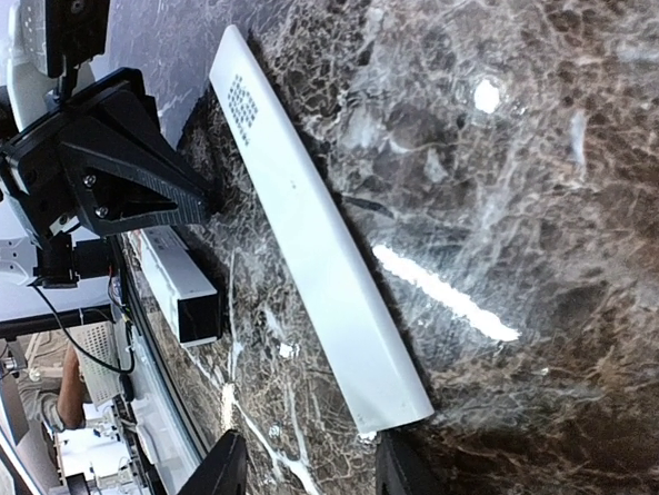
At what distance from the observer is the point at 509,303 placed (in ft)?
0.214

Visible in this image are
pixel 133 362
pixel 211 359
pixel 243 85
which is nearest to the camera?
pixel 243 85

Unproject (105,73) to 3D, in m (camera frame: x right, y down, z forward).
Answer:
(-0.406, -0.321, 0.563)

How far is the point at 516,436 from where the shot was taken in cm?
6.5

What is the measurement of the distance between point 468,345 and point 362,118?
0.189 feet

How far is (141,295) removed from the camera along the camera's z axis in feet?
1.257

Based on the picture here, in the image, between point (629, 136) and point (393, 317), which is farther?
point (393, 317)

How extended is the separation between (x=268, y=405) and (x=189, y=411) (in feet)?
0.552

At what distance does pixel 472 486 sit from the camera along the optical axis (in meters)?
0.073

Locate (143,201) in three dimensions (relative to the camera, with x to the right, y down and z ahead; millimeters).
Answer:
(-92, -23, 173)

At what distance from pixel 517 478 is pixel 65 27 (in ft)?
0.667

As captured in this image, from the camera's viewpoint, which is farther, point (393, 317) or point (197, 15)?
point (197, 15)

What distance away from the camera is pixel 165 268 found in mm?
179

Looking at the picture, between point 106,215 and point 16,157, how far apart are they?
0.057 meters

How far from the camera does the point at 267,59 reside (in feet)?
0.398

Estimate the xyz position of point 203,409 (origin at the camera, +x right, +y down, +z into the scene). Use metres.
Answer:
(-0.088, 0.115, 0.243)

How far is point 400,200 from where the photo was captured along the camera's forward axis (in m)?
0.084

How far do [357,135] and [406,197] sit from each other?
0.022 meters

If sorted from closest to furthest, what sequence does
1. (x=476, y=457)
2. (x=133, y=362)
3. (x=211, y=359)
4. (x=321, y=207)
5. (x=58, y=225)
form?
(x=476, y=457), (x=321, y=207), (x=58, y=225), (x=211, y=359), (x=133, y=362)

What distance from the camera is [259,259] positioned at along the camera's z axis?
14.2 cm

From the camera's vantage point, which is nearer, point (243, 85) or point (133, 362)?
point (243, 85)

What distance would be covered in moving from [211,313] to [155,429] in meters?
0.447

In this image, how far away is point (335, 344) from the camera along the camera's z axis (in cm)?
10.3
